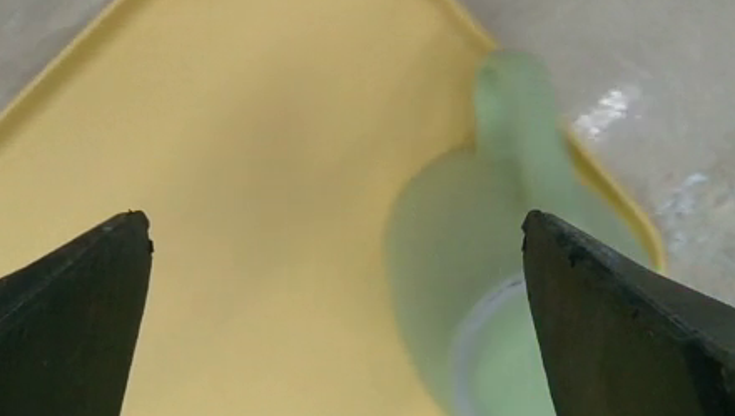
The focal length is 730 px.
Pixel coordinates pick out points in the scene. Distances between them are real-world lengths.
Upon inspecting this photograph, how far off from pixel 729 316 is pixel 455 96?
182 mm

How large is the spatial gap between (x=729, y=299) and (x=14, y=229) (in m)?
0.279

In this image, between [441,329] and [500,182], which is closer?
[441,329]

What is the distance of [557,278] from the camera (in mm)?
130

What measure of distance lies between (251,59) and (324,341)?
11.3cm

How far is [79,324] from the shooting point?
109mm

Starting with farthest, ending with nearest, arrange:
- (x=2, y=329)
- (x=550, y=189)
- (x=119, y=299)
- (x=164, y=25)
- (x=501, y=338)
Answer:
(x=164, y=25)
(x=550, y=189)
(x=501, y=338)
(x=119, y=299)
(x=2, y=329)

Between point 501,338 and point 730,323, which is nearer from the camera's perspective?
point 730,323

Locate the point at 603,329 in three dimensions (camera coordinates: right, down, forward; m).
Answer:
(0.034, 0.017, 0.108)

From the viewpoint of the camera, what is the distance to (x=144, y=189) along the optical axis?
0.273 metres

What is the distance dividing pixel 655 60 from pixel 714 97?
2.7 centimetres

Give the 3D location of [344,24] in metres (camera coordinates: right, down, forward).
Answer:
(-0.008, -0.067, 0.261)

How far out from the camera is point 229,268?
0.923 feet

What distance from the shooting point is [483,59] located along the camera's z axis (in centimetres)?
26.2

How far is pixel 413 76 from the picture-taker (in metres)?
0.266

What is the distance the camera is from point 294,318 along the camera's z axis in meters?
0.287

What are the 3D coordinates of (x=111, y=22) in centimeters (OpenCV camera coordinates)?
(-9.4, -6.8, 25.6)

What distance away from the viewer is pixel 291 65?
0.264m

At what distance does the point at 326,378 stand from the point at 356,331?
0.023 metres

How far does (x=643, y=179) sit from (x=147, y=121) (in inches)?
7.44

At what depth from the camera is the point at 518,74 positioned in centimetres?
24.7

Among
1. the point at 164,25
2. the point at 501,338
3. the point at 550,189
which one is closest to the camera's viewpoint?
the point at 501,338
